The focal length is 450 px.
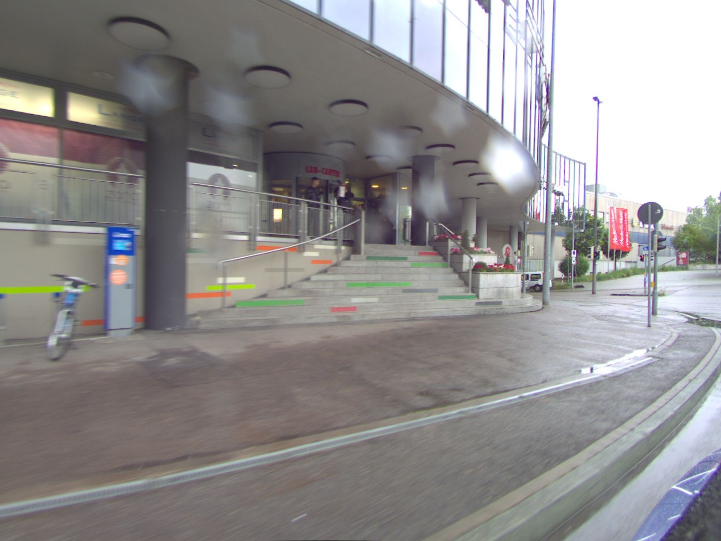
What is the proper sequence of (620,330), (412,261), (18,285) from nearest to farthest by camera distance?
1. (18,285)
2. (620,330)
3. (412,261)

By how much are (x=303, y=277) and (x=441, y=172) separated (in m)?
9.99

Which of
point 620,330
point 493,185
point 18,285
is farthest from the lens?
point 493,185

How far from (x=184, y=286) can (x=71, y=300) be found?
2225 millimetres

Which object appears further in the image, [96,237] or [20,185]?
[20,185]

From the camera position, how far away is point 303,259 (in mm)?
11449

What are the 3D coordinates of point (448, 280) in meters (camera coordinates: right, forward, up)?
(2.53, 13.21, -0.29)

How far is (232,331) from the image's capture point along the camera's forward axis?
8441mm

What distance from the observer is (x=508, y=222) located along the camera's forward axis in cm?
4417

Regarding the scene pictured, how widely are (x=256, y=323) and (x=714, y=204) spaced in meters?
60.8

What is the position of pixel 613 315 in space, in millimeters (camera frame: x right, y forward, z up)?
(7736, 14350, -1336)

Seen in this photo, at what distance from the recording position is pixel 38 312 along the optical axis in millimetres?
7162

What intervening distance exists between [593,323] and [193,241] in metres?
9.71

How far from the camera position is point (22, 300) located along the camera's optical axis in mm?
7021

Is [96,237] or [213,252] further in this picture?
[213,252]

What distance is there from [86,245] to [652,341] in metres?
10.8

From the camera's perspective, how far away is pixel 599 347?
8.15 m

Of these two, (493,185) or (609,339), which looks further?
(493,185)

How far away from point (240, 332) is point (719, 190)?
204 ft

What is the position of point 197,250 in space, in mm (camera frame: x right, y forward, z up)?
(-3382, 9026, 402)

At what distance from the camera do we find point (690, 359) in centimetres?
732

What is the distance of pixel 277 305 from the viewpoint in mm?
9866

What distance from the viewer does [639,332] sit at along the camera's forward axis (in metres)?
10.4
